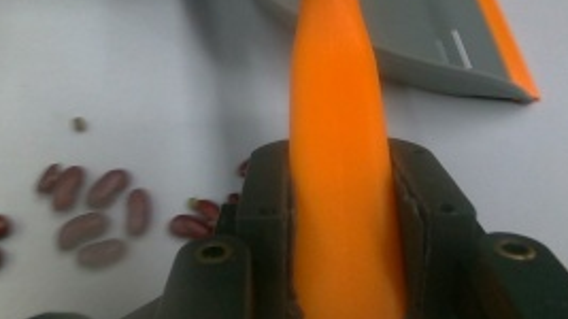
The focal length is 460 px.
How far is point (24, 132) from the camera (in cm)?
16.0
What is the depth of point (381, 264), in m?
0.080
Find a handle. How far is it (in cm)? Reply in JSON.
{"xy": [337, 35], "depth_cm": 9.1}
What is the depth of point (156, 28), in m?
0.193
